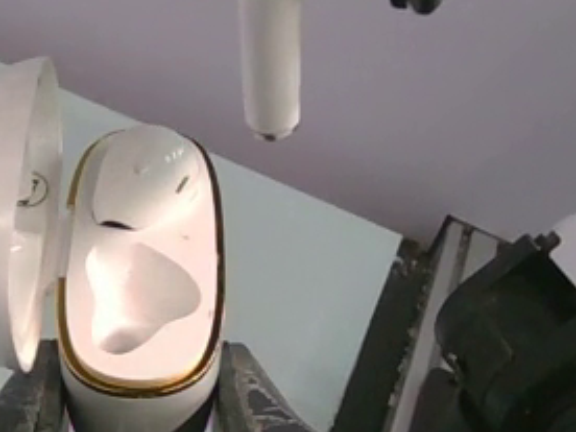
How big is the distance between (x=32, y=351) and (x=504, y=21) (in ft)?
2.057

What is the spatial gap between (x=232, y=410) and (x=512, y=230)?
2.221 ft

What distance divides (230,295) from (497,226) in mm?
275

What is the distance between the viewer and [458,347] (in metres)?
0.432

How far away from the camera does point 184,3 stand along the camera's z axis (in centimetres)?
74.4

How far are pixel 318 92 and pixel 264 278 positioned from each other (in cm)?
20.0

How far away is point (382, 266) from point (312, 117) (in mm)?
151

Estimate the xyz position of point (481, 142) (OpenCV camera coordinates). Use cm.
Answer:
(14.8, -5.7, 73.7)

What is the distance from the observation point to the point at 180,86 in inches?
30.63

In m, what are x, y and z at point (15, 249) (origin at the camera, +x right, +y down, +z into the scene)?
(-0.034, 0.004, 0.109)

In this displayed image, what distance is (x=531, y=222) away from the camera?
2.477 feet

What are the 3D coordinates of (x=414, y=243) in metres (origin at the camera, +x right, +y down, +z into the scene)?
(0.097, 0.022, 0.735)

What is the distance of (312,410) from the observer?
1.716 ft

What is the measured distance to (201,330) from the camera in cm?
12.0

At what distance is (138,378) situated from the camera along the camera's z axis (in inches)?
4.49

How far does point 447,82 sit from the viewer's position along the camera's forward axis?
0.721 metres

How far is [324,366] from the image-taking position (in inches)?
22.12
